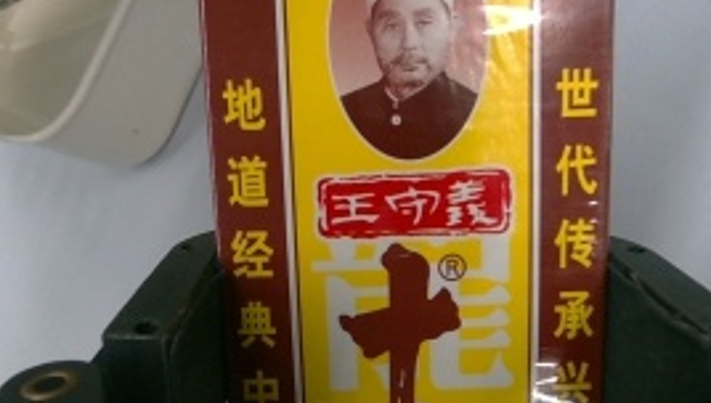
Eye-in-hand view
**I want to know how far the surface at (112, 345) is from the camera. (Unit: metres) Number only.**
0.062

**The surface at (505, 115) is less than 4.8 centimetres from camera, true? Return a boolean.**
false

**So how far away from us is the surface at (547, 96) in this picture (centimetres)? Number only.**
7.5

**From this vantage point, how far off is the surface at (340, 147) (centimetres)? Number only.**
7.6

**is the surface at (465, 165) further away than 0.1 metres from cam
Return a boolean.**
false

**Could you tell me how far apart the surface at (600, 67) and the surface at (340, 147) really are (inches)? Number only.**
1.4

